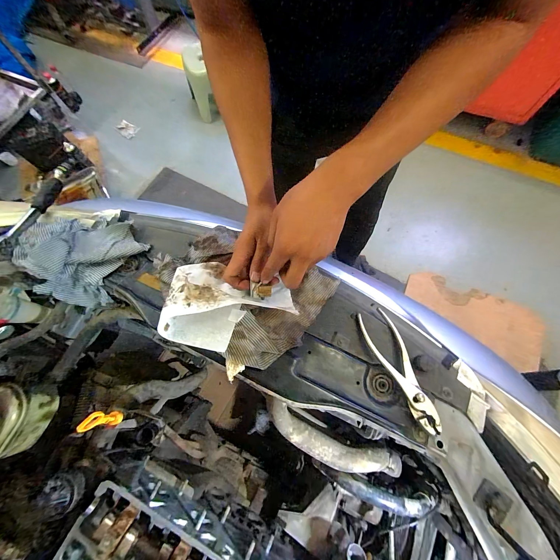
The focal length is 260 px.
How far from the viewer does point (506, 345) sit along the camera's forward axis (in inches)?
44.44

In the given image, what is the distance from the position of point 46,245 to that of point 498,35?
67.5cm

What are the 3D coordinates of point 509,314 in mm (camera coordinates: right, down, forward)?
(1064, 160, 1183)

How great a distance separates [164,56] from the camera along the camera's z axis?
5.757 feet

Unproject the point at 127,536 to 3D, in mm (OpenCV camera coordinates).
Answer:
(-214, 359, 357)

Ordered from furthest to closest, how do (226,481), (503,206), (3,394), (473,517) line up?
1. (503,206)
2. (226,481)
3. (3,394)
4. (473,517)

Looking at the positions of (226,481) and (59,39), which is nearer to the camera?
(226,481)

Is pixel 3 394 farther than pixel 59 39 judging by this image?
No

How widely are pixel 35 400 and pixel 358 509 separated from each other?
615 mm

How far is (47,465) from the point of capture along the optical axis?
1.706 ft

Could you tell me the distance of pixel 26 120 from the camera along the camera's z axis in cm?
137.8

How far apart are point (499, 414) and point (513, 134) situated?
183.3 centimetres

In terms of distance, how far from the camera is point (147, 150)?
165.4cm

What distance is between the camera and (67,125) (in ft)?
4.97

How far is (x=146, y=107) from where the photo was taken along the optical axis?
1.69 meters

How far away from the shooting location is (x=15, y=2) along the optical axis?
5.255ft

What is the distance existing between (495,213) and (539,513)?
1.44 metres

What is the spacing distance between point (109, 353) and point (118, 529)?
0.42 m

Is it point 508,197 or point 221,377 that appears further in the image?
point 508,197

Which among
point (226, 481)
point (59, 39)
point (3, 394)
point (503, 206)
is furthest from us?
point (59, 39)

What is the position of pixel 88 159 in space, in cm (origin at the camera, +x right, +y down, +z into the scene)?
(-107.6, -67.8, 143.7)

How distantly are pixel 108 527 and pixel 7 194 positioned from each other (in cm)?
174.1

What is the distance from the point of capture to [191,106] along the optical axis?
1.75m
